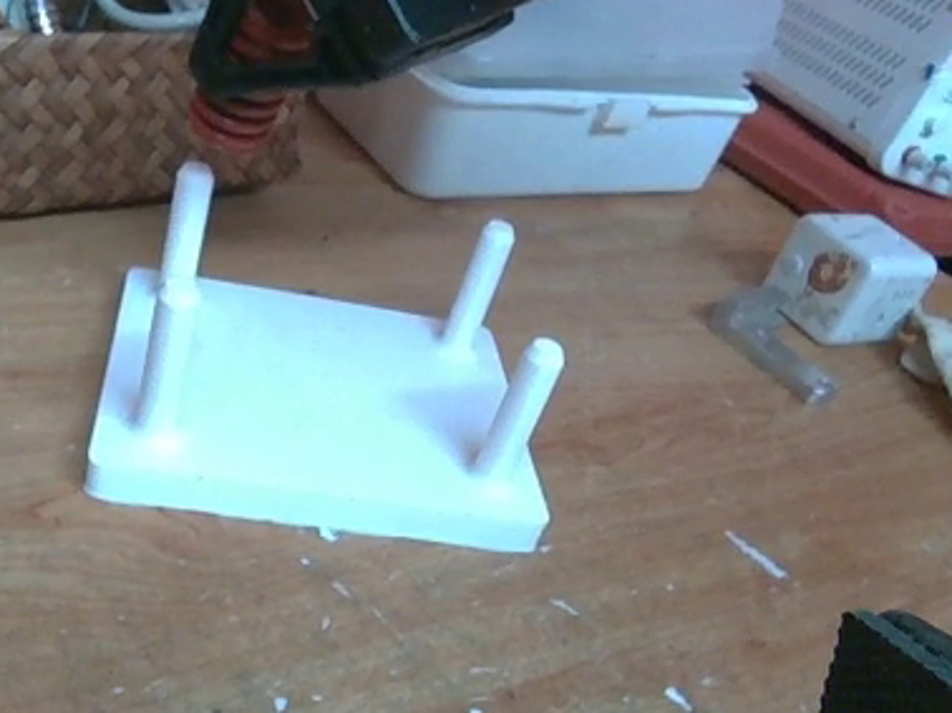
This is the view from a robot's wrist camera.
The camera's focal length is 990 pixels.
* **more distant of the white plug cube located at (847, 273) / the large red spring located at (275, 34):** The white plug cube
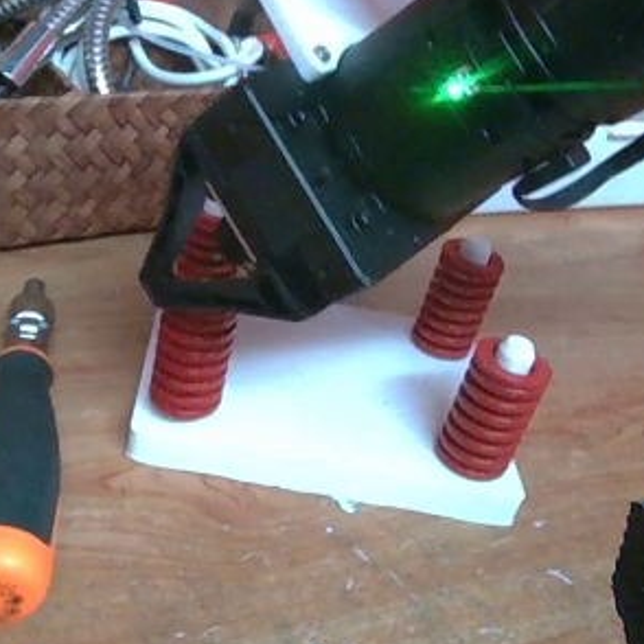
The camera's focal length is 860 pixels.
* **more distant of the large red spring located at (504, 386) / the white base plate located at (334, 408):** The white base plate
